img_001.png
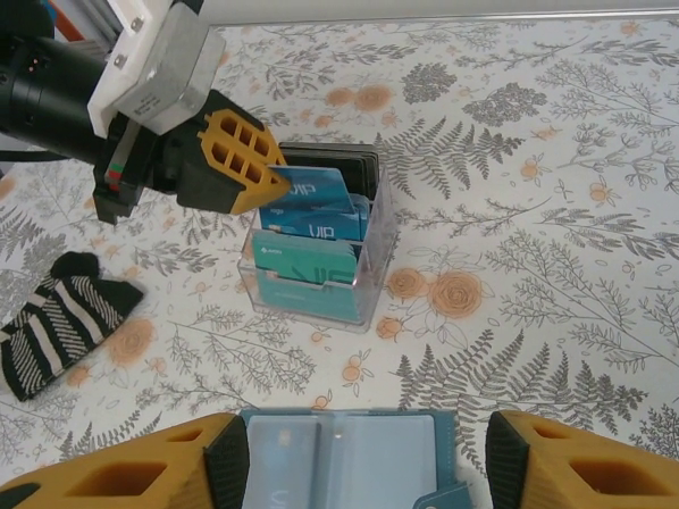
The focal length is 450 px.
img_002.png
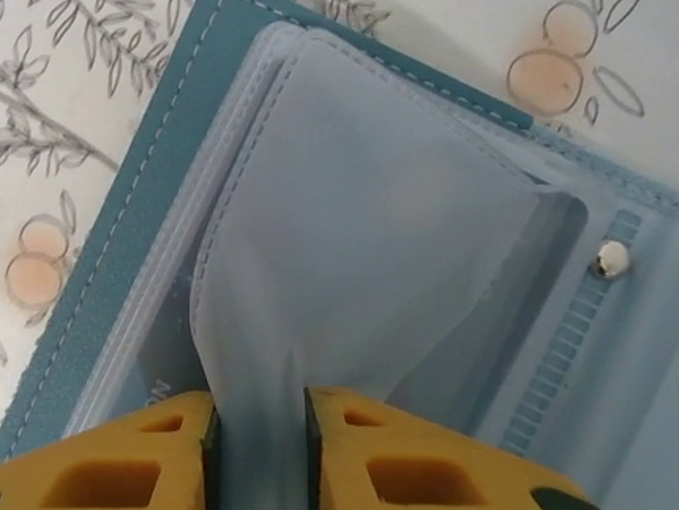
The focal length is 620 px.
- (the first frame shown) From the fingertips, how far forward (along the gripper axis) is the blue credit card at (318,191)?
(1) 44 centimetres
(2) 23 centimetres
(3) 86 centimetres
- 2
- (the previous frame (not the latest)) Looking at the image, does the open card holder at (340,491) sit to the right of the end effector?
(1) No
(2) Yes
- 1
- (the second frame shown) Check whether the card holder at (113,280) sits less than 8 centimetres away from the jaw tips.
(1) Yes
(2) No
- 1
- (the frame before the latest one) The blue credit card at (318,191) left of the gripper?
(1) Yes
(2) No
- 1
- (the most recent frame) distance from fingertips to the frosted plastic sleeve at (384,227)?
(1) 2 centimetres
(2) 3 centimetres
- 2
